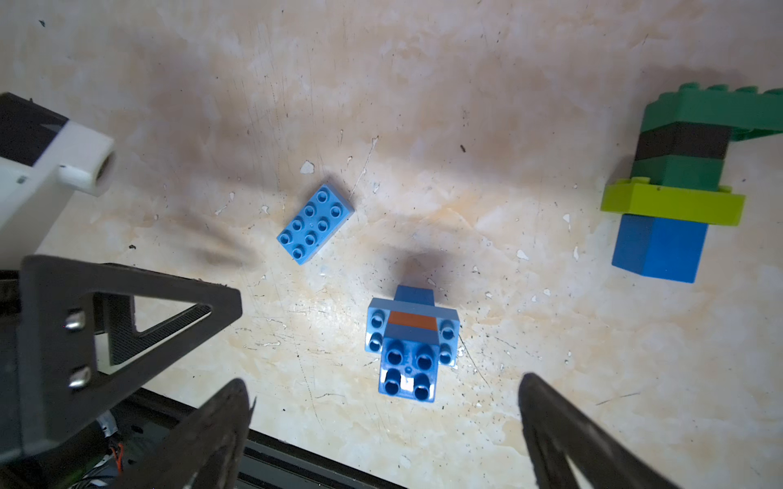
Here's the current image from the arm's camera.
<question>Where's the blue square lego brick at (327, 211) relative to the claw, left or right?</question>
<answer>Should be left.</answer>
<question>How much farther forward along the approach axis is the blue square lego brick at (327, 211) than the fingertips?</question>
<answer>Close to 15.2 centimetres.</answer>
